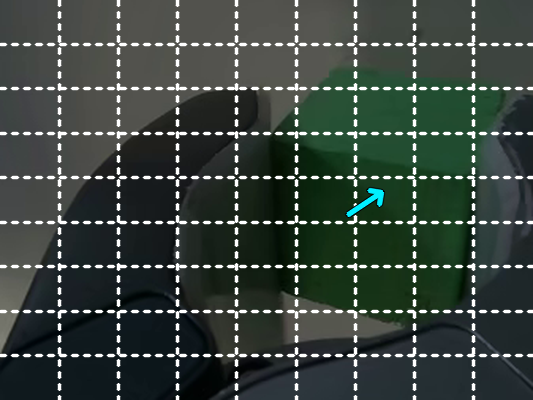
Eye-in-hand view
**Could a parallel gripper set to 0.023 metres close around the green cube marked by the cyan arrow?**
nope

